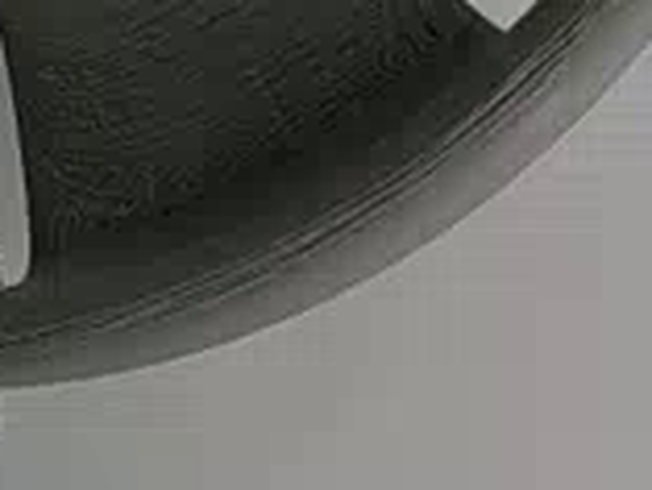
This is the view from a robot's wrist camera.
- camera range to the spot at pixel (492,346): 0.243 m.
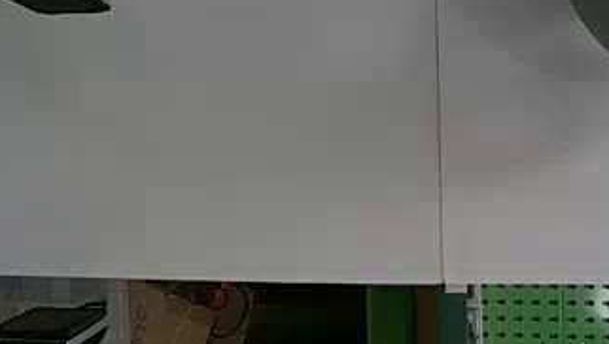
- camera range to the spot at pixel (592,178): 0.359 m.
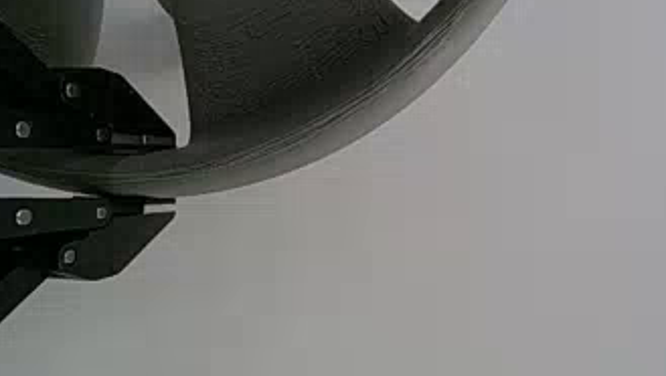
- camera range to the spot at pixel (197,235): 0.338 m.
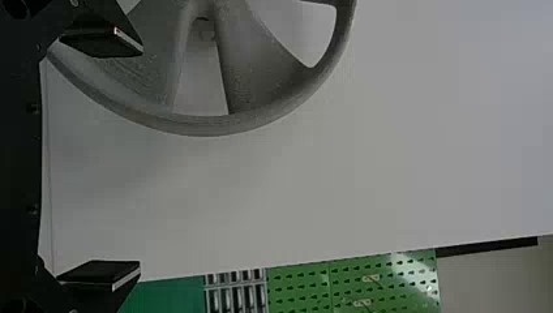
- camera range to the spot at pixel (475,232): 0.356 m.
